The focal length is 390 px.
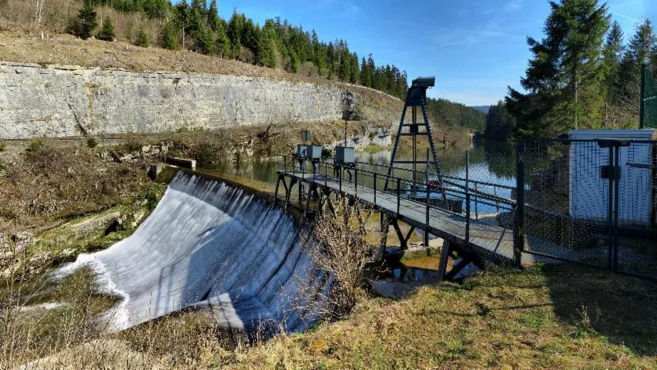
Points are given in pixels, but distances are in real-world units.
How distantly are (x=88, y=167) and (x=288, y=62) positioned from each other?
180 ft

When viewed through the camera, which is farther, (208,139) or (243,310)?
(208,139)

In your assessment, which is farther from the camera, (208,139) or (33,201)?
(208,139)

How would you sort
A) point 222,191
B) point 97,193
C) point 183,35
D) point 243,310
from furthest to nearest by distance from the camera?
point 183,35 → point 97,193 → point 222,191 → point 243,310

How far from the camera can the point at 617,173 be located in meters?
6.33

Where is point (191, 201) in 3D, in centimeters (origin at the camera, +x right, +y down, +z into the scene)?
(-749, 90, 2122)

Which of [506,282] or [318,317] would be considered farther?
[318,317]

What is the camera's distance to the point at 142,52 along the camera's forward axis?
46.5 meters

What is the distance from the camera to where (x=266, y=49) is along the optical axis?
69.1 m

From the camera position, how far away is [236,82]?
49.2 metres

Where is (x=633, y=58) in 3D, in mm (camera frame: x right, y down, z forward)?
(30534, -12607, 38906)

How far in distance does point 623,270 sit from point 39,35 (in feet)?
167

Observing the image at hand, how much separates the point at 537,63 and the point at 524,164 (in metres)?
21.6

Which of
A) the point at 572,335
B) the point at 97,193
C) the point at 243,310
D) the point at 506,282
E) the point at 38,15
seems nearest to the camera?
the point at 572,335

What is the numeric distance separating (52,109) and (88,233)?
18.3 meters

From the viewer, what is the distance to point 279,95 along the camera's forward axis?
183 ft

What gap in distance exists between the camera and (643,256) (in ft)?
23.3

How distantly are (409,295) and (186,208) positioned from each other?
16479 millimetres

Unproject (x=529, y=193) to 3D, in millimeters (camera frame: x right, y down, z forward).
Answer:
(5851, 235, 11312)

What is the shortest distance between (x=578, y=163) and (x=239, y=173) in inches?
1099

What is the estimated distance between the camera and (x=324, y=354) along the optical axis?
213 inches

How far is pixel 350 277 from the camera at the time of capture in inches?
322

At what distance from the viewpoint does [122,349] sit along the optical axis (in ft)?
24.4
